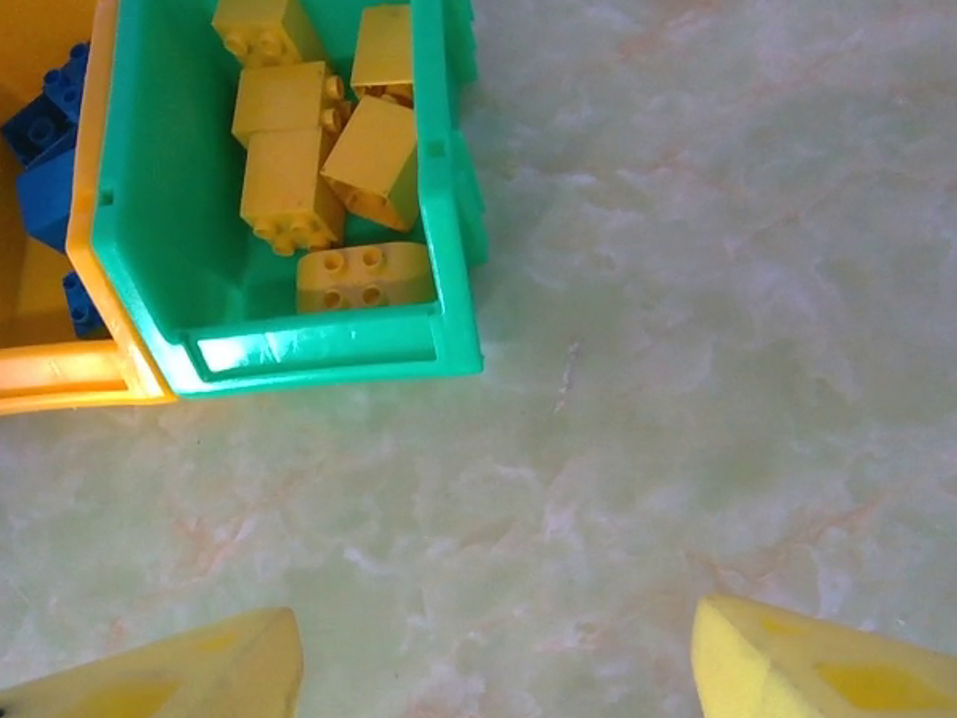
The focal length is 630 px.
(1) For 'the gripper does not have the blue lego seen at 45,185 on its ___ side' to be accurate in the camera view, which word goes in the blank, left or right?
a) left
b) right
Solution: b) right
(2) If this photo were printed and then turned round through a half circle, which side would the blue lego seen at 45,185 be on, left or right?
a) left
b) right
Solution: b) right
(3) If this photo were printed as a transparency, would the green bin seen at 206,289 appear on the left or right when viewed face-down?
a) right
b) left
Solution: a) right
